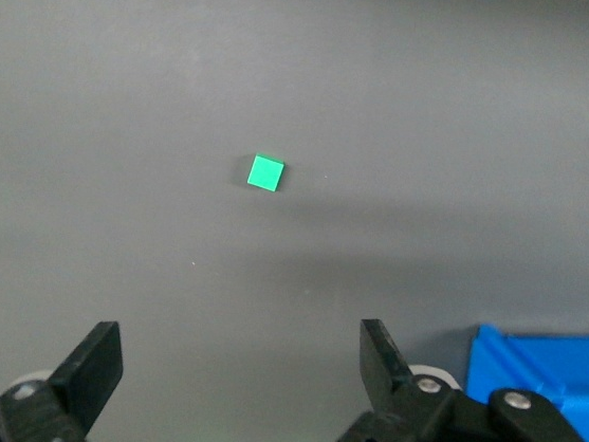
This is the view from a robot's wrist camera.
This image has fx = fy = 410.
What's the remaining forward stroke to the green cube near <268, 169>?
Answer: 358 millimetres
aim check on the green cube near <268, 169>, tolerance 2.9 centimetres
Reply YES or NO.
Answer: NO
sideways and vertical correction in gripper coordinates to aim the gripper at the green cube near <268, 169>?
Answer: right 10 millimetres and up 60 millimetres
